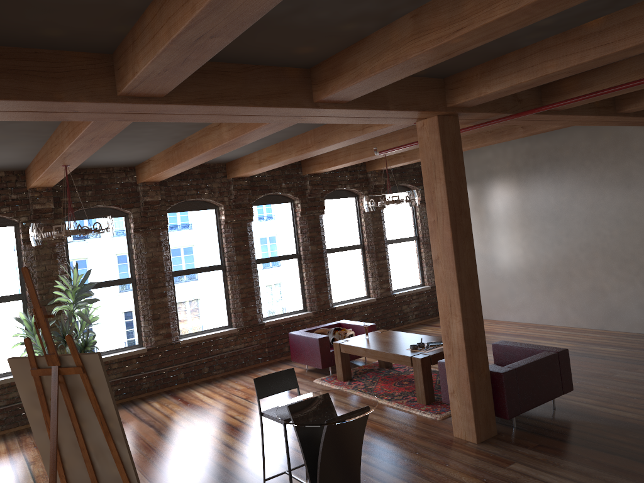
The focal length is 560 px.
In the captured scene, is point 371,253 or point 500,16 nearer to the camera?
point 500,16

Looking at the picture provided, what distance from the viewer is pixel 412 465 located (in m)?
4.88

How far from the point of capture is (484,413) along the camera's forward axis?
524 cm

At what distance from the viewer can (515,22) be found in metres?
2.96

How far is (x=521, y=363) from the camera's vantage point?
552 centimetres

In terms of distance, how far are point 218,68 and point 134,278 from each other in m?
5.36

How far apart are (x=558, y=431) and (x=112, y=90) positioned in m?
4.83

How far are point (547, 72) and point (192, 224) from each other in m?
6.22

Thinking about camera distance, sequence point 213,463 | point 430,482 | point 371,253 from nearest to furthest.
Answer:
point 430,482 → point 213,463 → point 371,253

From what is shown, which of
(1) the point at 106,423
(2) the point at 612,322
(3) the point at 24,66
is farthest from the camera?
(2) the point at 612,322

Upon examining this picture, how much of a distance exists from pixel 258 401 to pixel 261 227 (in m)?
5.30

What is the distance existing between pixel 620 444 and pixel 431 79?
3586 mm

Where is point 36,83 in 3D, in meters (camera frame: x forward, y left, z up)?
(3.22, 1.65, 0.77)

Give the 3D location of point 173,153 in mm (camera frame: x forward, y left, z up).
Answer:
(6917, 1839, 770)

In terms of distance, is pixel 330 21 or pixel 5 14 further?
pixel 330 21

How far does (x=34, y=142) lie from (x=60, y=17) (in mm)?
3384

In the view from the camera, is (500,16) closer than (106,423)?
Yes

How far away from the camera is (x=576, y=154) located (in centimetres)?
906

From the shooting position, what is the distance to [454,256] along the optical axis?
17.0ft

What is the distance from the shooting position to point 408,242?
37.8ft

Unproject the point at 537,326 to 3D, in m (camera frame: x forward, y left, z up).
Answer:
(9.77, -3.78, -1.94)

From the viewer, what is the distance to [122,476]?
361cm

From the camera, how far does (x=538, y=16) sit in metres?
2.90
